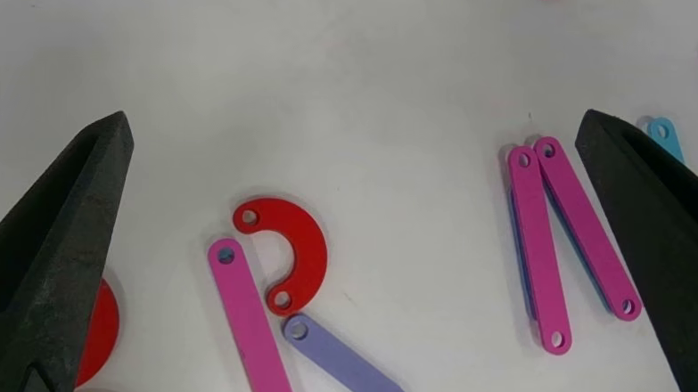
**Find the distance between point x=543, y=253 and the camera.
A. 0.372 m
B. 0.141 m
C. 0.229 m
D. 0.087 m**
A. 0.372 m

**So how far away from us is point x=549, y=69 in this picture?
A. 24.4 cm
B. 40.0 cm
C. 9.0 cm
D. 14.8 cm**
B. 40.0 cm

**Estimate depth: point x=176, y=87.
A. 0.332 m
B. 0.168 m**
A. 0.332 m

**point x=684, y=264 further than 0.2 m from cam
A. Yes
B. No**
B. No

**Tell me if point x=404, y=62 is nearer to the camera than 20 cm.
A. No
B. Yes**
A. No

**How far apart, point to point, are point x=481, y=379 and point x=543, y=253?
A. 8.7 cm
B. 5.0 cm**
A. 8.7 cm

